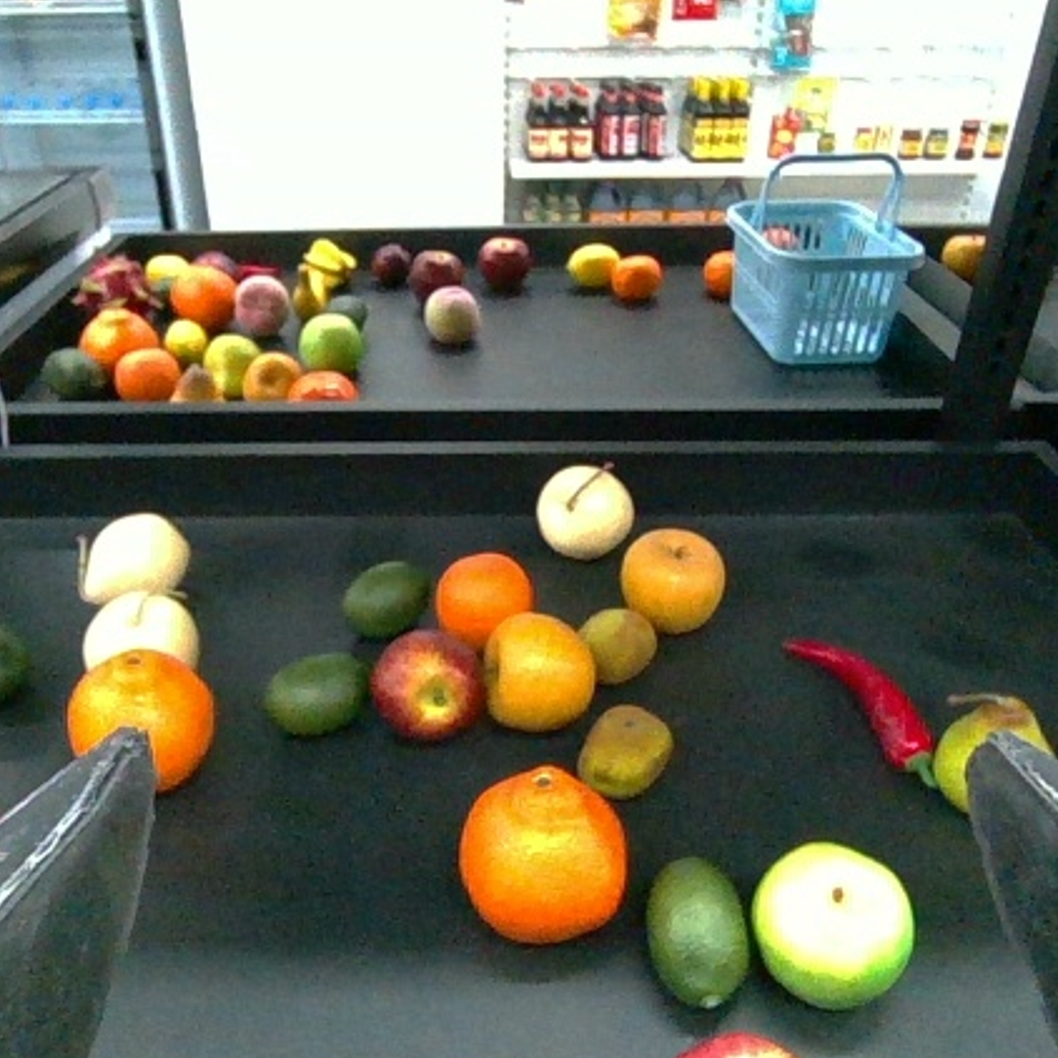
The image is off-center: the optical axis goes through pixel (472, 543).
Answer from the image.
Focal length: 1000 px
In mm, what is the displacement from the camera's optical center to the red apple? Use the axes x right, y down, z forward.
=> [-32, 94, 687]
